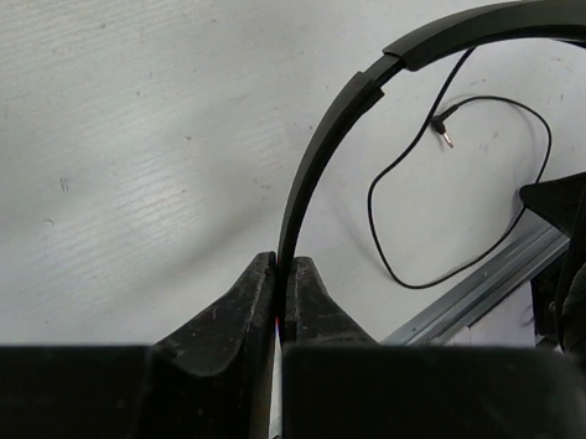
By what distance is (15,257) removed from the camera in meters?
0.232

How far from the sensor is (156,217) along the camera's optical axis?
26.5 centimetres

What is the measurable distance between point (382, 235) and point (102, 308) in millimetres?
196

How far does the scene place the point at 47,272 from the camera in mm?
241

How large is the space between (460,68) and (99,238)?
284 mm

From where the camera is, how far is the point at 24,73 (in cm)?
21.9

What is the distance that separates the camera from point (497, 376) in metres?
0.033

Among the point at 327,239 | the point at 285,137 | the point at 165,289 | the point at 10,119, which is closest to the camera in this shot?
the point at 10,119

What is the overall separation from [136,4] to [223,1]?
4.7 cm

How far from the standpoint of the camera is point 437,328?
0.411 metres

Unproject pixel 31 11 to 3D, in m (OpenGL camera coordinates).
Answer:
(-0.117, 0.093, -0.216)

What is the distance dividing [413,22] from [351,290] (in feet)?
0.634

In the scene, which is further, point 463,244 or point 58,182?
point 463,244

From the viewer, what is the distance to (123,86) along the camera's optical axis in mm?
243

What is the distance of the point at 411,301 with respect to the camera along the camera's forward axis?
387mm

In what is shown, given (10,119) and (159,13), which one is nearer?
(10,119)

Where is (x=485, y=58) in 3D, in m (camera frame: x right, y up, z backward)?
(0.153, 0.128, -0.380)

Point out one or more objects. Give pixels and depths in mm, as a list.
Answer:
- springy thin headband [473,21]: 107 mm
